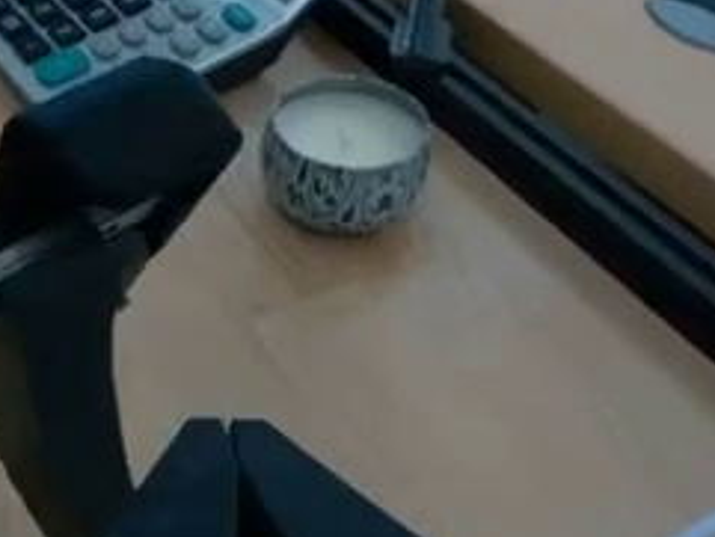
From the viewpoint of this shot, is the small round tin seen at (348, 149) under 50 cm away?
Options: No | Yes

Yes

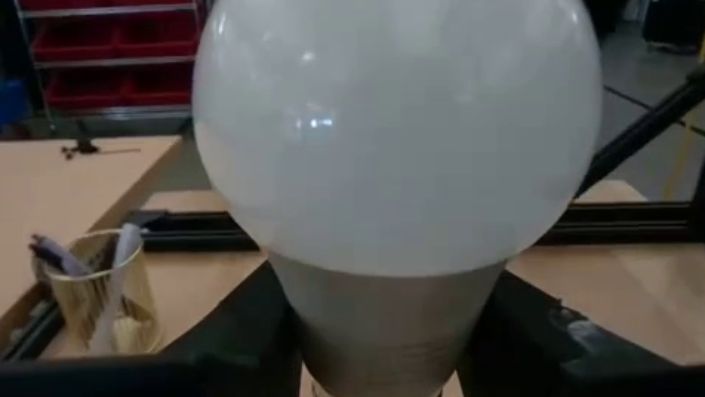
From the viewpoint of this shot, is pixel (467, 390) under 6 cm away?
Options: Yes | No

No

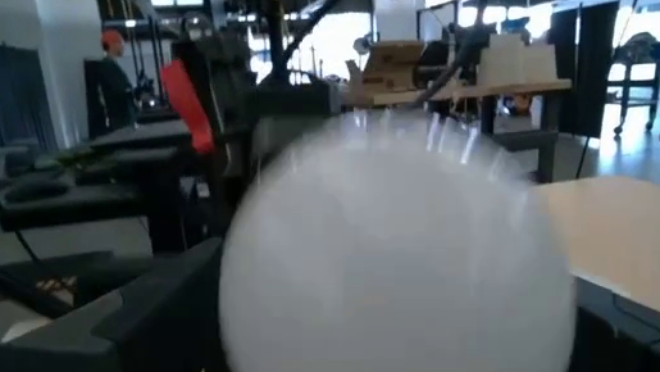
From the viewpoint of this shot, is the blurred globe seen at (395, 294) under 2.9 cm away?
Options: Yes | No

No

